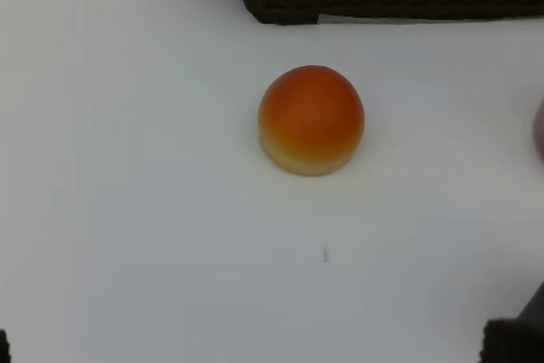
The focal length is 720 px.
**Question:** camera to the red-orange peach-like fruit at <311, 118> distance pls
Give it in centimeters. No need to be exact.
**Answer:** 42cm

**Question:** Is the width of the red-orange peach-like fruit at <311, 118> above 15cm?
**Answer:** Nope

